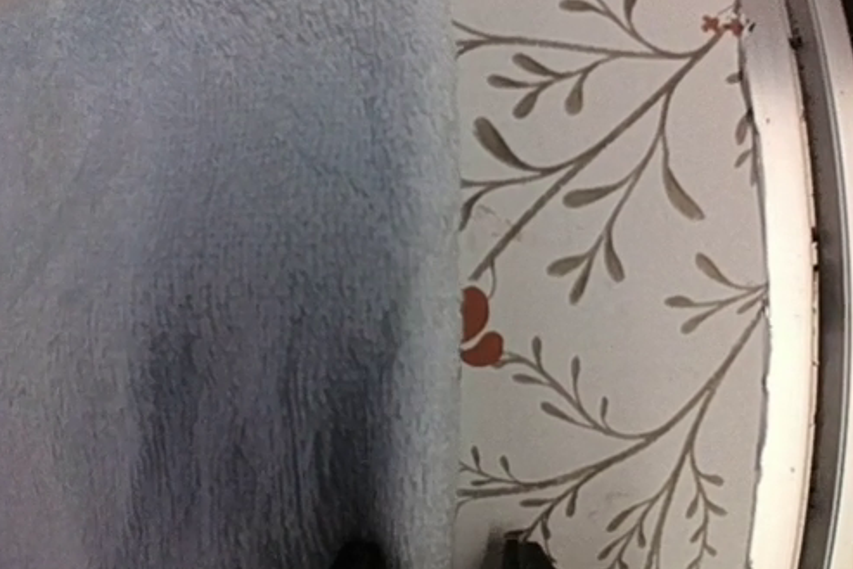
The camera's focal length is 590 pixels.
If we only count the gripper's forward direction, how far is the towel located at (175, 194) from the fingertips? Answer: Estimated 41mm.
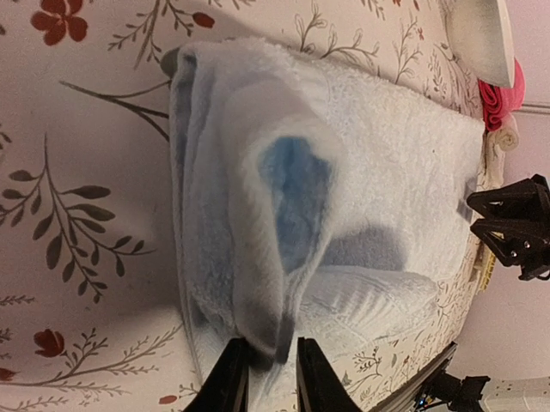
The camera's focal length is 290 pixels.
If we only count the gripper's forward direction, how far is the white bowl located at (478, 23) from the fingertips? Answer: Estimated 178mm.
